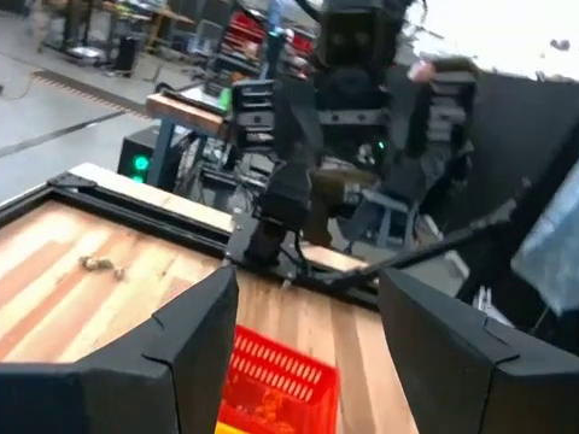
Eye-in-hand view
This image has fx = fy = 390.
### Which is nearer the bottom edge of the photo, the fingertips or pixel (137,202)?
the fingertips

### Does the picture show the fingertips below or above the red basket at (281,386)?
above

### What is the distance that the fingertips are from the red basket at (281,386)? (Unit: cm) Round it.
about 38 centimeters

